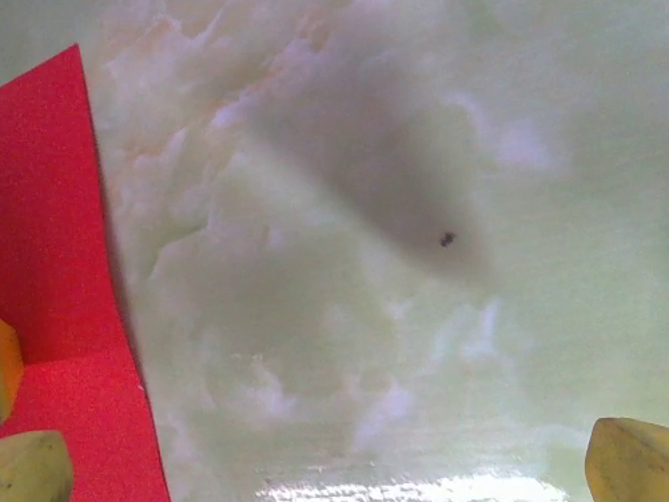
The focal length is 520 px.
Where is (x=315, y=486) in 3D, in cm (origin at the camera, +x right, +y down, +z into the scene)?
(-0.5, 6.2, 13.7)

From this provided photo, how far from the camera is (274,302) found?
0.139 meters

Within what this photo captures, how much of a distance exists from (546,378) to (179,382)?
0.331 ft

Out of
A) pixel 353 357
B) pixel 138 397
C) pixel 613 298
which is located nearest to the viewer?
pixel 613 298

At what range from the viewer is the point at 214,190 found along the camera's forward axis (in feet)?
0.474

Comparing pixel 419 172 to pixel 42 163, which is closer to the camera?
pixel 419 172

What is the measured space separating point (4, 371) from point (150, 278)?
0.051 meters

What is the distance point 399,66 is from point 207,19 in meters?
0.058

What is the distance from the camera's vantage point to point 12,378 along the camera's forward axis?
156 mm

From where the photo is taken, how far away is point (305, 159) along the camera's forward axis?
0.133 metres

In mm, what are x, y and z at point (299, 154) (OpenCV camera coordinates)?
(-9, -25, 133)

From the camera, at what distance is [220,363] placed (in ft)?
0.483

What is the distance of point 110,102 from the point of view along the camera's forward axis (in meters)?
0.158

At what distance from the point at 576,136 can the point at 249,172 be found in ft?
0.261

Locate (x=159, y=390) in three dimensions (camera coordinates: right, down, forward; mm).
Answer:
(-53, 43, 157)

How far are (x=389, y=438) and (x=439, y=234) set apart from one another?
5.2cm

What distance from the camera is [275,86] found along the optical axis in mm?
135

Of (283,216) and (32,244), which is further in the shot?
(32,244)

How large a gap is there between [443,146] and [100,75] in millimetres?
111

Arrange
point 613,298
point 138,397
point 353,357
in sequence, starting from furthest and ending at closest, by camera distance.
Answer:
point 138,397 → point 353,357 → point 613,298

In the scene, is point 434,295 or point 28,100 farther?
point 28,100

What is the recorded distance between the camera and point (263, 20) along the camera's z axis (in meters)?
0.135

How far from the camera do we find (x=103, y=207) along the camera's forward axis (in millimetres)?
162
